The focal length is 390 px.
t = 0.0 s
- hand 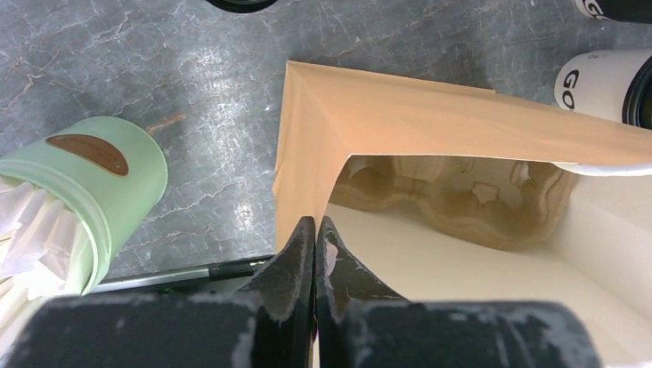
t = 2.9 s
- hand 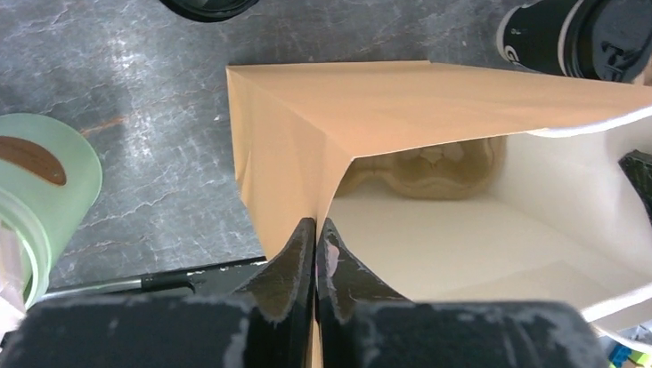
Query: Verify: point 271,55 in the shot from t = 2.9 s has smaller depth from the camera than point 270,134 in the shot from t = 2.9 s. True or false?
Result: False
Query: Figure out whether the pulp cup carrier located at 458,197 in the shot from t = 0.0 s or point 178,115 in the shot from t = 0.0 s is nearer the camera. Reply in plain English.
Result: I'd say the pulp cup carrier located at 458,197 in the shot from t = 0.0 s.
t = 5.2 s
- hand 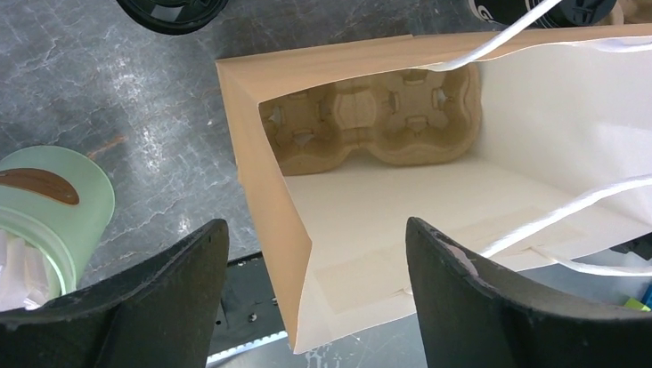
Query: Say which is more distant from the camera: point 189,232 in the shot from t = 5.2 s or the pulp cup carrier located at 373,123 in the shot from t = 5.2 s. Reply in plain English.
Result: The more distant is point 189,232 in the shot from t = 5.2 s.
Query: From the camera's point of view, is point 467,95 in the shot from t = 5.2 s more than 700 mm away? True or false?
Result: False
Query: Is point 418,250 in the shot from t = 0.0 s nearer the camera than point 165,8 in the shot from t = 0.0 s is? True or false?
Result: True
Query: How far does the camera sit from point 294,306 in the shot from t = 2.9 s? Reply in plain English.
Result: Around 72 mm.
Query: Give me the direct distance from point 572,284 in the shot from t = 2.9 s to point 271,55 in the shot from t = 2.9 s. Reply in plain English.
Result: It's about 299 mm.
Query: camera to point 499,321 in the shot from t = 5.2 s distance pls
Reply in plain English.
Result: Somewhere near 72 mm.
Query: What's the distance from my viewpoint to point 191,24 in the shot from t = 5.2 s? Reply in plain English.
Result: 302 mm.
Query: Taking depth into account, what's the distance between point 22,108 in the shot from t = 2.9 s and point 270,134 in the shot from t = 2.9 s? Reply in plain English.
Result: Roughly 248 mm.
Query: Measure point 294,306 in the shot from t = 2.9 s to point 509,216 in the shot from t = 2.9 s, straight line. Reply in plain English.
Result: Estimated: 289 mm.
